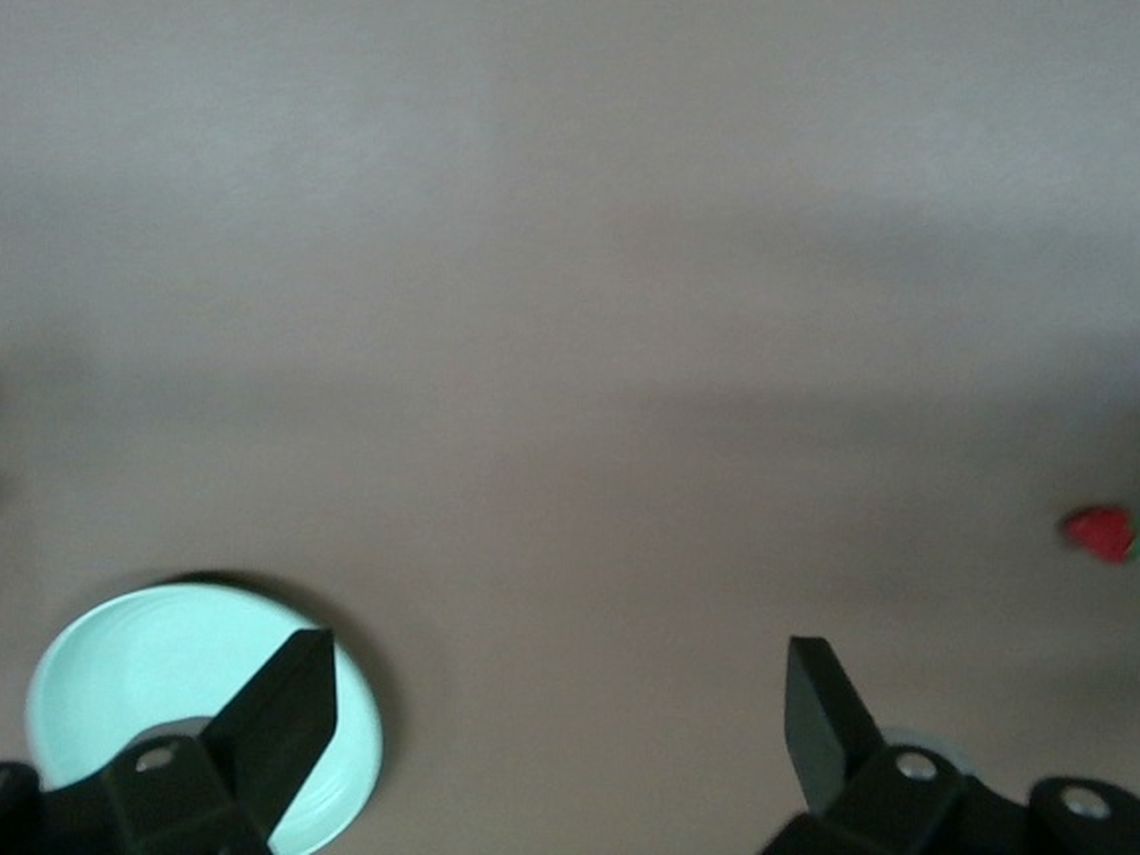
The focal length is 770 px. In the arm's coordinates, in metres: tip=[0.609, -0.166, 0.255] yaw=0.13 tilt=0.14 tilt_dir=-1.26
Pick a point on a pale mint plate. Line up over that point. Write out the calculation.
Pale mint plate: pixel (159, 656)
Going straight down, the gripper lands at: (579, 396)
Offset right in the image ≈ -0.256 m
Offset up in the image ≈ -0.154 m
Image right, in the arm's axes = (cos(yaw), sin(yaw)) = (cos(0.13), sin(0.13)) = (0.992, 0.130)
Image up, in the arm's axes = (-sin(yaw), cos(yaw)) = (-0.130, 0.992)
Move = offset right × image right + offset up × image up = -0.256 × (0.992, 0.130) + (-0.154) × (-0.130, 0.992) = (-0.234, -0.186) m
New position = tip + move = (0.609, -0.166) + (-0.234, -0.186) = (0.375, -0.352) m
Distance to move = √((-0.234)² + (-0.186)²) = 0.299 m
Lined up to begin with (within 0.02 m)? 0.299 ≥ 0.02, so no
